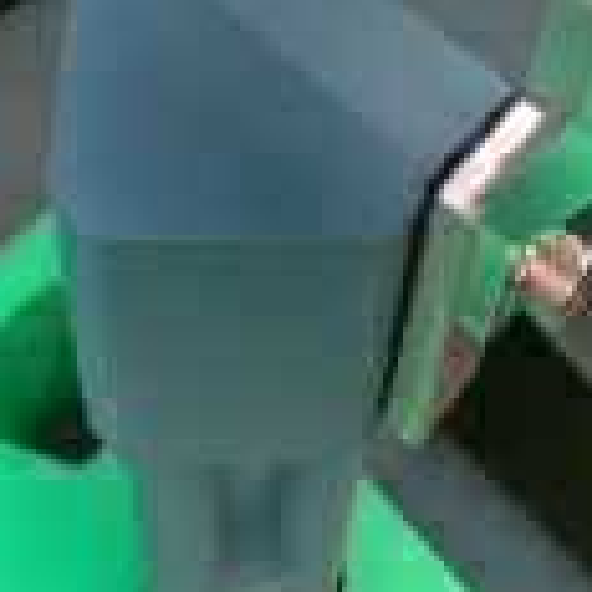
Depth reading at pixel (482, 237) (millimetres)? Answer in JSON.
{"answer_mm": 118}
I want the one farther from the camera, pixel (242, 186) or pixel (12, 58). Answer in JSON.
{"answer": "pixel (12, 58)"}
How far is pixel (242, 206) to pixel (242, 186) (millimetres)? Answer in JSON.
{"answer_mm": 3}
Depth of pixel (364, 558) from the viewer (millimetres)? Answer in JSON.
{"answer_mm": 212}
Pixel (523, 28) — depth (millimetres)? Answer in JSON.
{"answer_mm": 416}
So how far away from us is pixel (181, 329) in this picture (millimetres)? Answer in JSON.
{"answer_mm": 124}
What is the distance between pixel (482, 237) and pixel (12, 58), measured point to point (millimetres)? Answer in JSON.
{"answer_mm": 315}
